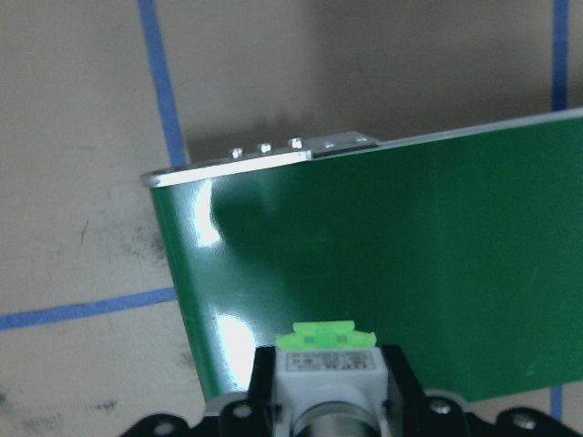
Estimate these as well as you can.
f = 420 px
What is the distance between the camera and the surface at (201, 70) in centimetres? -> ~25.1cm.
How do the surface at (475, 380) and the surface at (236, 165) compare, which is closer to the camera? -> The surface at (236, 165).
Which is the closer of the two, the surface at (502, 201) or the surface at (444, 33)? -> The surface at (502, 201).
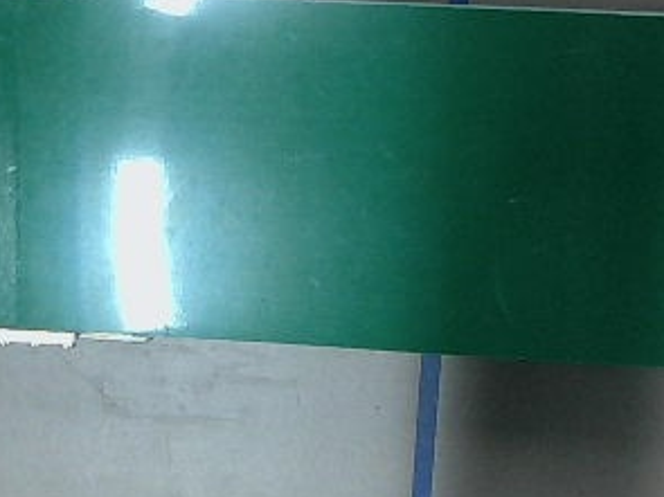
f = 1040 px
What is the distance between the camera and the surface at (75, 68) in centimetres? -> ~44.0cm.
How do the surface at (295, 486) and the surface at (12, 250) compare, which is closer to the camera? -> The surface at (12, 250).
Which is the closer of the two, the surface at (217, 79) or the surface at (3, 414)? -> The surface at (217, 79).
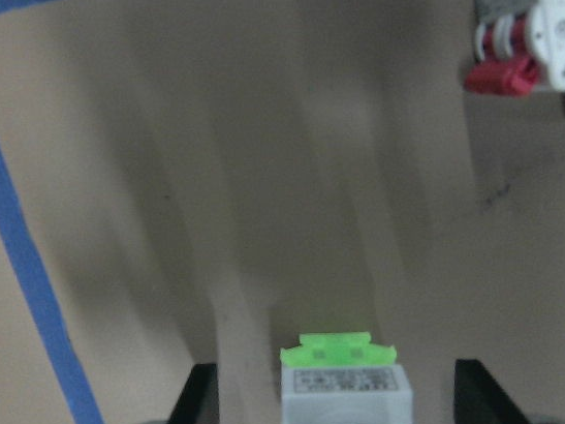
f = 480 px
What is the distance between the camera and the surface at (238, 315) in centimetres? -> ~16.4cm.
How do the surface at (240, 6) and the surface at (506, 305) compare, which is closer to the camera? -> The surface at (240, 6).
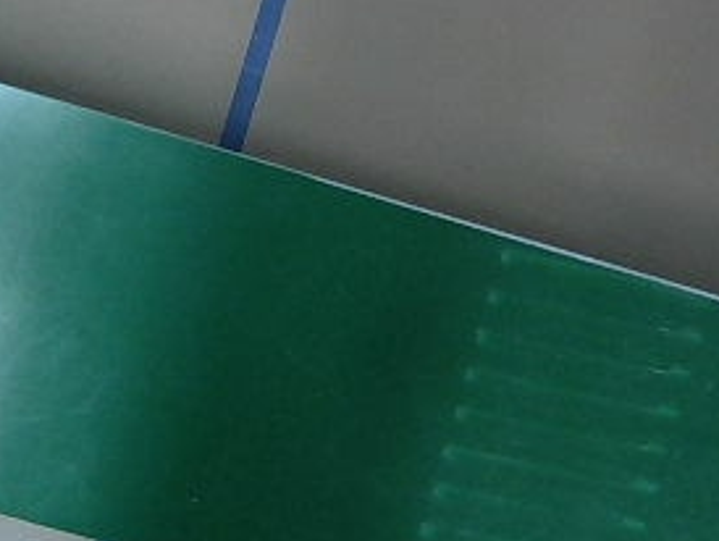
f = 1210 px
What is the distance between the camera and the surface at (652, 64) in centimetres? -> ~53.2cm.
